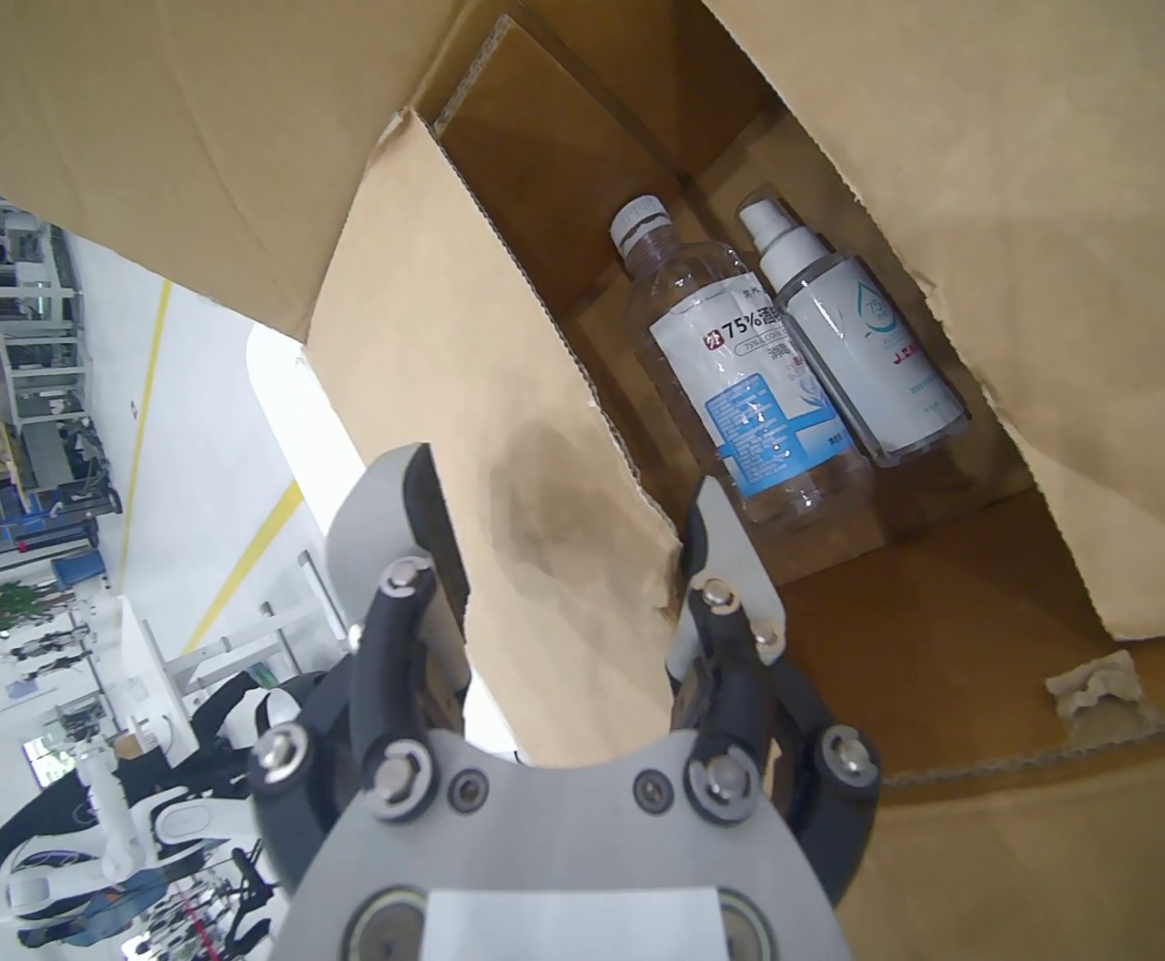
Please, the length of the spray bottle? Give it in inches. Answer in a sentence.
It measures roughly 5.4 inches.
Would you say the spray bottle is wider than 1 inch?
Yes
Guess how far the spray bottle is from the lens. Give it in inches. Answer in a sentence.
The camera is 7.0 inches from the spray bottle.
